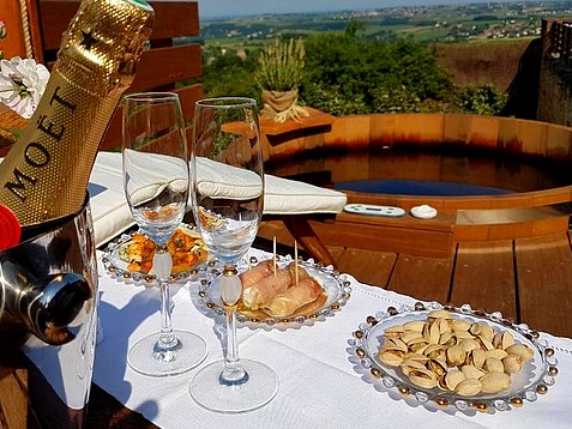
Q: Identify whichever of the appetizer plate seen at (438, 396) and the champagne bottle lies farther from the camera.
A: appetizer plate
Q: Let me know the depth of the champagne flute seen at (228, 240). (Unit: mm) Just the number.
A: 661
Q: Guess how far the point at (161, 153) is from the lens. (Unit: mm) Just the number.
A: 699
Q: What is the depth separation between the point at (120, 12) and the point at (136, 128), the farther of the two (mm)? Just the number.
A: 213
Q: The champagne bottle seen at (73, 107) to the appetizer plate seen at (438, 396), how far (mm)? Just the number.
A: 353
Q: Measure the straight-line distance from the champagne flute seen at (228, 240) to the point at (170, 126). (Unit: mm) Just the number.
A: 110
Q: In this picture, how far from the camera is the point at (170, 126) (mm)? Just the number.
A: 691
